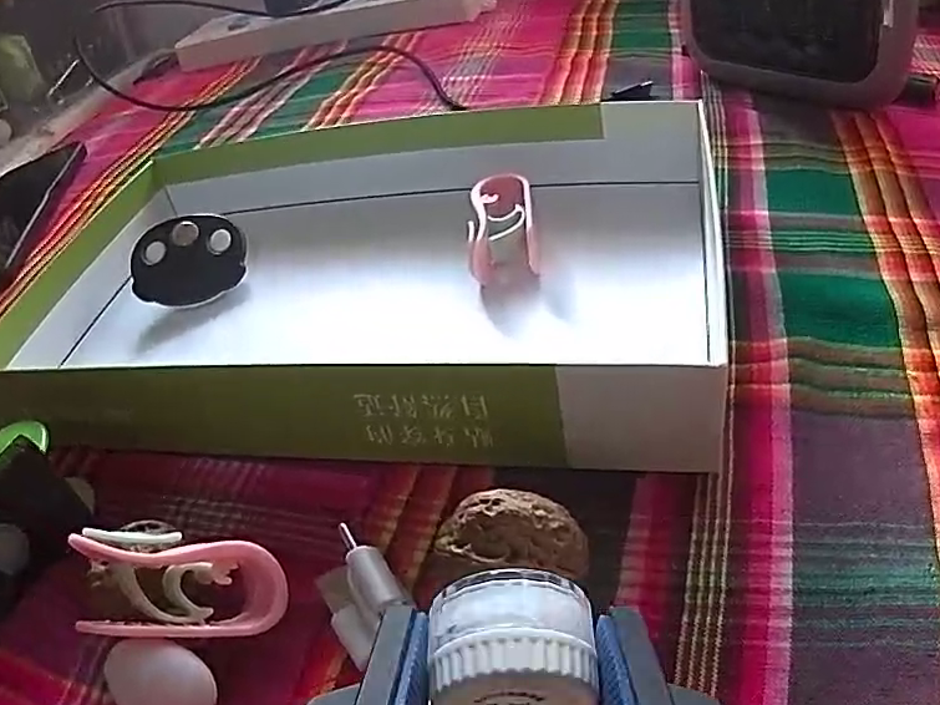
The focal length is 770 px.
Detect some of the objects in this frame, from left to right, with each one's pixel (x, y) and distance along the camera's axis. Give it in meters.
1. black round object: [182, 260], 0.266 m
2. pink plastic clip: [264, 581], 0.168 m
3. pink plastic clip: [502, 236], 0.245 m

